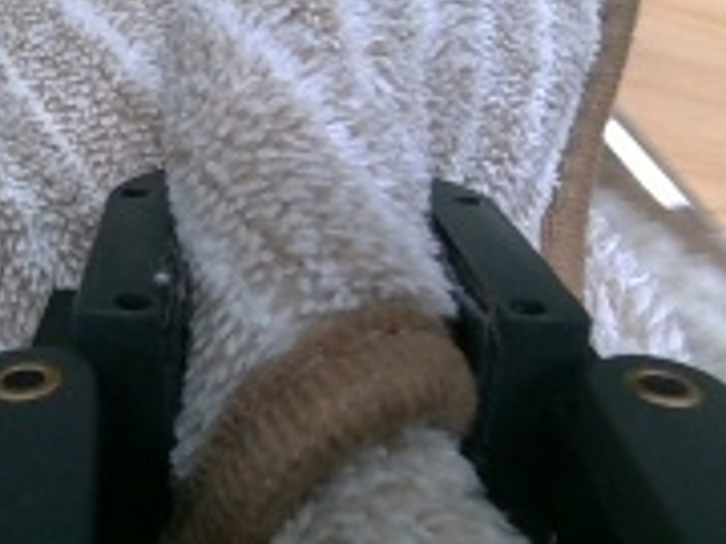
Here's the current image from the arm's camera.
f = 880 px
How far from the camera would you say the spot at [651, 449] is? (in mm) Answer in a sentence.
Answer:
Along the camera's viewing axis, the spot at [651, 449] is 67mm out.
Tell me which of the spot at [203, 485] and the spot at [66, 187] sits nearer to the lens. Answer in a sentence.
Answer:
When the spot at [203, 485] and the spot at [66, 187] are compared by distance to the camera, the closer is the spot at [203, 485].
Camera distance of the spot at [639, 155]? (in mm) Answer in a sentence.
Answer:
From where the picture was taken, the spot at [639, 155] is about 148mm away.
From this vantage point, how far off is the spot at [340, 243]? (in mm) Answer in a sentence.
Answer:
The depth of the spot at [340, 243] is 85mm.
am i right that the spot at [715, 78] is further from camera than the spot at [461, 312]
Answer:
yes
